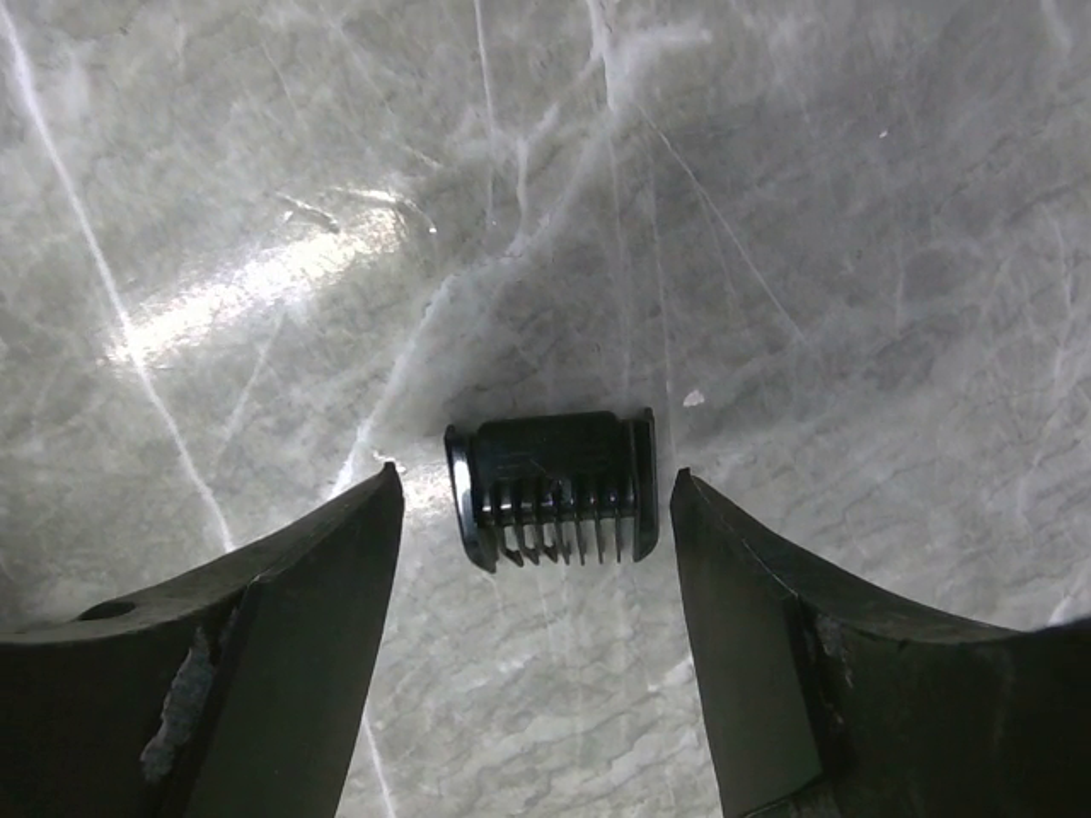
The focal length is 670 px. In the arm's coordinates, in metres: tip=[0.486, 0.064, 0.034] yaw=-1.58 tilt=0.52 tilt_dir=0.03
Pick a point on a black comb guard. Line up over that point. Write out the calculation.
Black comb guard: at (558, 486)
Going straight down, the gripper lands at: (537, 469)
Gap right in the picture ≈ 0.004 m
Gap up in the picture ≈ -0.004 m
Picture right, in the arm's axes = (cos(yaw), sin(yaw)) = (cos(-1.58), sin(-1.58)) = (-0.009, -1.000)
Picture up, in the arm's axes = (-sin(yaw), cos(yaw)) = (1.000, -0.009)
Move = gap right × picture right + gap up × picture up = 0.004 × (-0.009, -1.000) + (-0.004) × (1.000, -0.009) = (-0.004, -0.004) m
Goal = tip + move = (0.486, 0.064) + (-0.004, -0.004) = (0.482, 0.060) m
Distance to move = √((-0.004)² + (-0.004)²) = 0.006 m
Lined up before moving (within 0.02 m)? 0.006 < 0.02, so yes
